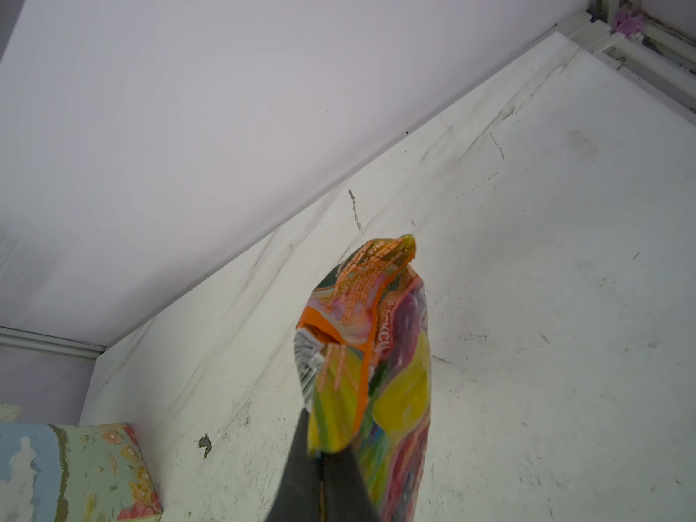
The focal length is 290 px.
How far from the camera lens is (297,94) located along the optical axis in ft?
1.15

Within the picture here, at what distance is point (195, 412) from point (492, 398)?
1.354 feet

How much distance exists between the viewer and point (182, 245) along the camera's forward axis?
1.691 ft

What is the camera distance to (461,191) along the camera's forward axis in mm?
326

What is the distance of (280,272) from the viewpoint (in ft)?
1.45

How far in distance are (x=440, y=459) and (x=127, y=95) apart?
467 millimetres

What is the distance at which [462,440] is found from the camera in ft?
0.81

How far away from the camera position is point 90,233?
0.45m

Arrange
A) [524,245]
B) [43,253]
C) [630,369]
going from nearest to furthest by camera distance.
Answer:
1. [630,369]
2. [524,245]
3. [43,253]

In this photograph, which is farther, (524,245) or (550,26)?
(550,26)

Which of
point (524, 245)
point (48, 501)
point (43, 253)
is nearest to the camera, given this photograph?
point (524, 245)

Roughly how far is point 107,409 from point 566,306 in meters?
0.83

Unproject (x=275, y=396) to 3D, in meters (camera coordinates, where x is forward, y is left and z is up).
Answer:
(0.363, 0.092, -0.158)

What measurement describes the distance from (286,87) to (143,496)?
55.7cm

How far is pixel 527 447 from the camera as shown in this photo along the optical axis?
0.23 m

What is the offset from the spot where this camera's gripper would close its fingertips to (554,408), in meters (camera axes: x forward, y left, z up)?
(0.130, -0.154, -0.049)

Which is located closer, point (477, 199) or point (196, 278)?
point (477, 199)

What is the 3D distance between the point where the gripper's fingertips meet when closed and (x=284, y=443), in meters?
0.29

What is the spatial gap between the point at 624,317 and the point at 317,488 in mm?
252

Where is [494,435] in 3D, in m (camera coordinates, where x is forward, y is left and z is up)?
(0.237, -0.108, -0.123)

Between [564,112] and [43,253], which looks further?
[43,253]

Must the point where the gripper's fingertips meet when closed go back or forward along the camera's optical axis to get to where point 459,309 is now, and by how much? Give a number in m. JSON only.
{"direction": "forward", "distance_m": 0.188}

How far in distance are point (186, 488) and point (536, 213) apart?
1.713 feet

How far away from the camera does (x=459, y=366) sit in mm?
266

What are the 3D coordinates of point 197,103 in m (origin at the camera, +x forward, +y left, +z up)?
(0.331, 0.183, 0.179)

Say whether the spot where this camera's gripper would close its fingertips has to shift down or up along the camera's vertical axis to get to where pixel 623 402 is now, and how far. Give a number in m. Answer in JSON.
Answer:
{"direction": "down", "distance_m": 0.037}

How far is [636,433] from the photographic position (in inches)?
7.92
